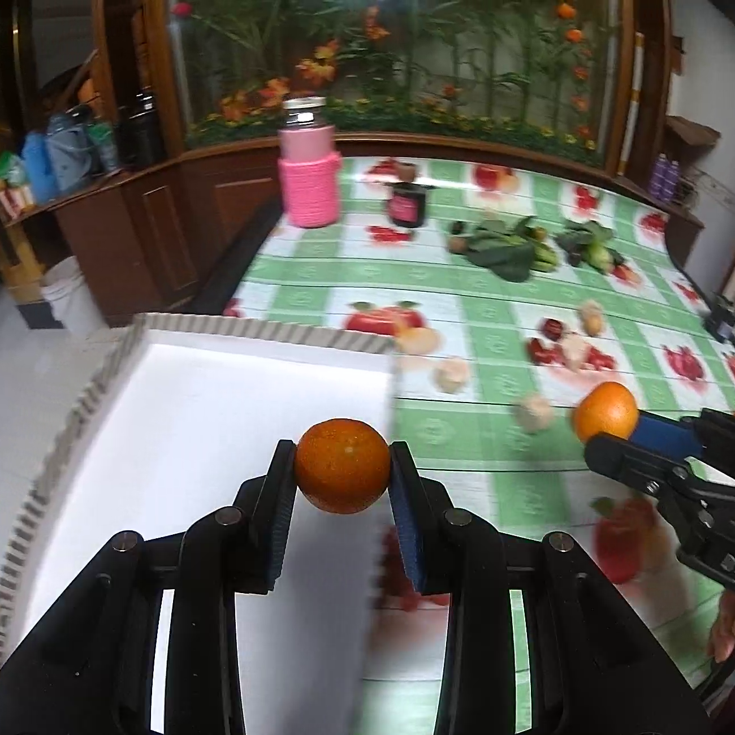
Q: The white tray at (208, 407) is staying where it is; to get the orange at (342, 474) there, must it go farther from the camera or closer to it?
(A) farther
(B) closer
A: A
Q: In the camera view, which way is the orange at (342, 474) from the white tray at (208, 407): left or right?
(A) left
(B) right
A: B
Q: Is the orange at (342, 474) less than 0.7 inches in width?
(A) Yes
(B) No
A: B
